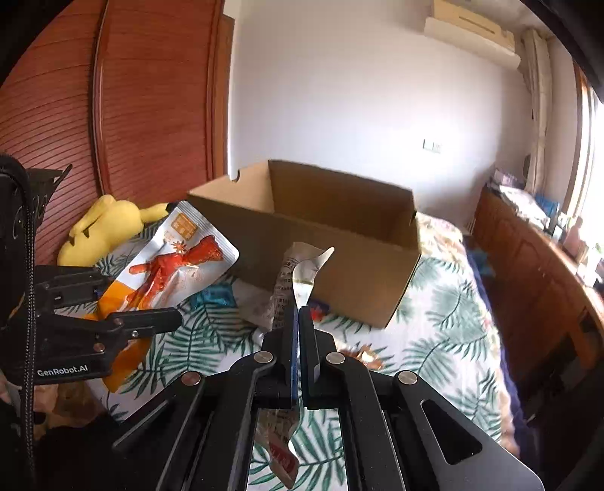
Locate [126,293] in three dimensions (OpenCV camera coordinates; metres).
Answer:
(-0.128, 0.033, 0.141)

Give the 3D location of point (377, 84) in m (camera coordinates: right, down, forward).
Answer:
(0.666, -1.346, 1.453)

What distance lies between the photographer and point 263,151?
2.09m

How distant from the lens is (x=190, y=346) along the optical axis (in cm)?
22.9

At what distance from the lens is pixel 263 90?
1.75 m

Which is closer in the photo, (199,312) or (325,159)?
(199,312)

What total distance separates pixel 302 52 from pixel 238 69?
64.7 centimetres

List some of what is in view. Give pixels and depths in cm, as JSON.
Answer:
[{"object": "grey pouch", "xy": [291, 280], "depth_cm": 12.7}]

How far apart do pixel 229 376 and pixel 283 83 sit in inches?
87.12

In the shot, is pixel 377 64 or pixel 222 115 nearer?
pixel 377 64

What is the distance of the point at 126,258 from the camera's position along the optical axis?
13.42 inches

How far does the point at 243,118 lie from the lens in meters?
1.96

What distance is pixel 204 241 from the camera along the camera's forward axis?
0.17 m

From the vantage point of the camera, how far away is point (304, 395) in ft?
0.23

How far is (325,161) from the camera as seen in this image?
1964mm

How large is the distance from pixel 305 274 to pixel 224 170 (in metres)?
2.35

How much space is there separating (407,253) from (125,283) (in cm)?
24.6

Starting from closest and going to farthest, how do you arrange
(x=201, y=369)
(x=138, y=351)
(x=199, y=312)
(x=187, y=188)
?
(x=138, y=351) → (x=201, y=369) → (x=199, y=312) → (x=187, y=188)
